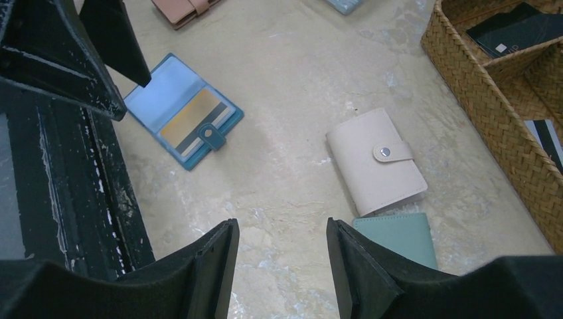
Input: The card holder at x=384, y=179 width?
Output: 7.9 centimeters.
